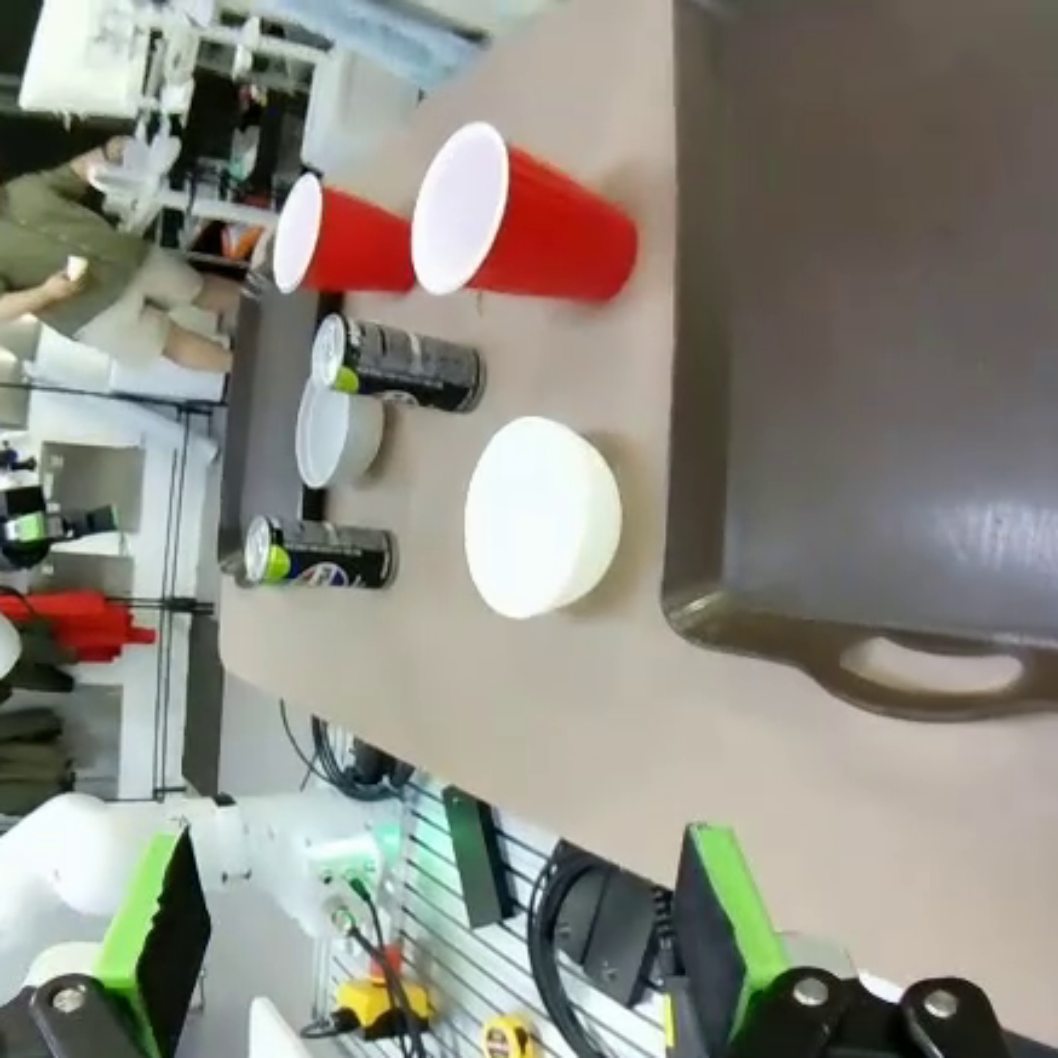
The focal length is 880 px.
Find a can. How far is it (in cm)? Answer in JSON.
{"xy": [378, 361], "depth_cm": 57.0}
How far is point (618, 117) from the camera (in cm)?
48.5
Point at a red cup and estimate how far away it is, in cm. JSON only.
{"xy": [502, 223], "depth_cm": 41.4}
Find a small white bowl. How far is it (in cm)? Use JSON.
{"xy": [335, 424], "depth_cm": 74.5}
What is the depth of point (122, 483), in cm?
359.4
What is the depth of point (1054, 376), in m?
0.260
